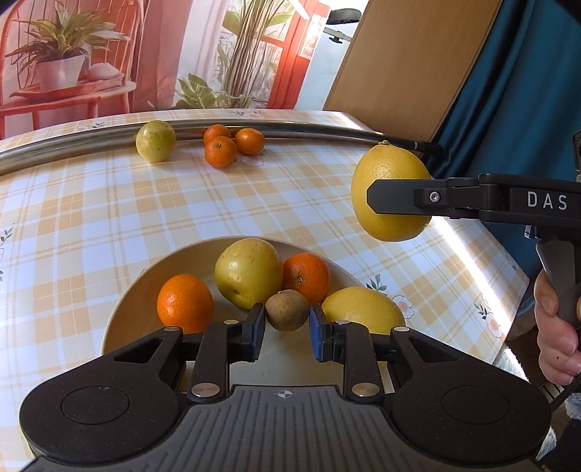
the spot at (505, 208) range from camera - 80 millimetres
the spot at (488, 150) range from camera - 461 millimetres
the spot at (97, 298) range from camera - 158 millimetres
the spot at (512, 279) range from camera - 353 millimetres
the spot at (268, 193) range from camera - 297 millimetres
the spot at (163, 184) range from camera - 257 millimetres
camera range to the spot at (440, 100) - 555 millimetres
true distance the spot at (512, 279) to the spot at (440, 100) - 487 millimetres
